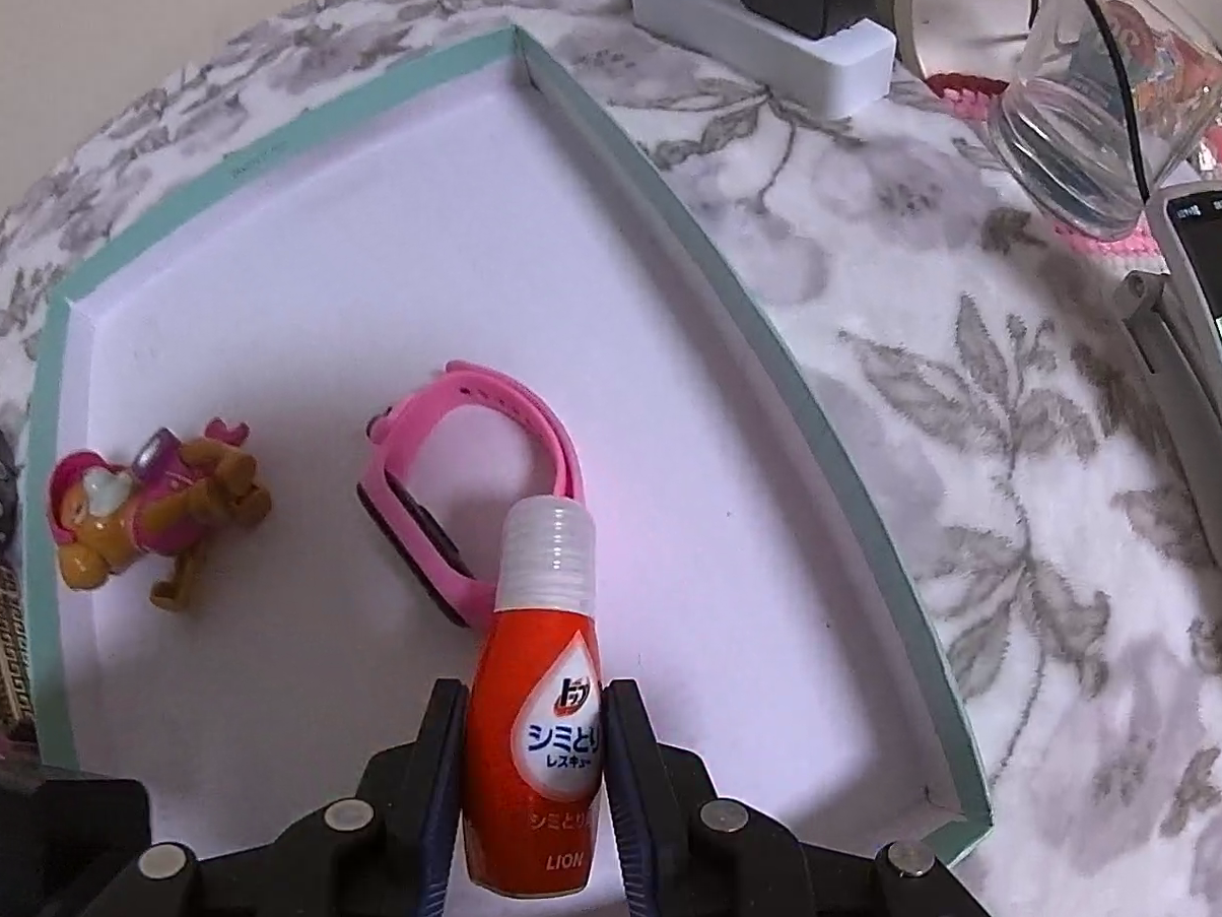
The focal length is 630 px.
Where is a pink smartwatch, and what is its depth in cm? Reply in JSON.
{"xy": [395, 435], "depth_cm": 15.4}
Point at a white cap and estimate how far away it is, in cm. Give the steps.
Position in the image: (547, 553)
Edges: (544, 609), (550, 495)
Apparent span = sqrt((550 - 544)**2 + (609 - 495)**2) = 114 px
Physical span ~ 2.2 cm
Distance = focal length * physical span / apparent span = 630 * 2.2 / 114 = 12.2 cm
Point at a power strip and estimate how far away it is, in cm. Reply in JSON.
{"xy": [840, 81], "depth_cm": 16.2}
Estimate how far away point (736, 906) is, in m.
0.062
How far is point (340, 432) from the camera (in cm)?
17.7
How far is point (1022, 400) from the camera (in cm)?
13.7
